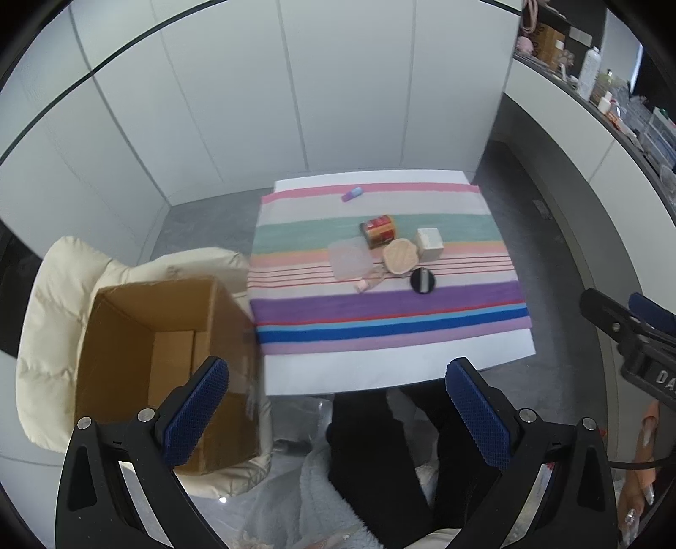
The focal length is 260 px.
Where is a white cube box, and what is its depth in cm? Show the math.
Pixel: (429, 244)
Edge pixels: (426, 227), (433, 260)
Size in pixels = √((433 - 426)² + (260 - 227)²) = 34 px
Actual size ≈ 6.8 cm
Distance from the camera = focal length · actual size / size in pixels = 260 · 6.8 / 34 = 52.0 cm
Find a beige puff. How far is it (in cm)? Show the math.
Pixel: (400, 256)
Edge pixels: (396, 239), (404, 274)
Size in pixels = √((404 - 396)² + (274 - 239)²) = 36 px
Actual size ≈ 6.9 cm
Distance from the camera = focal length · actual size / size in pixels = 260 · 6.9 / 36 = 49.8 cm
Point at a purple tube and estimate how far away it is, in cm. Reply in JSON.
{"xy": [352, 194], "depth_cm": 60.7}
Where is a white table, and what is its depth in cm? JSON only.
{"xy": [380, 363], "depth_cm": 44.2}
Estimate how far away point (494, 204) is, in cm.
117.9
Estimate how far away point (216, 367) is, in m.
0.095
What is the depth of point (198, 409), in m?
0.078
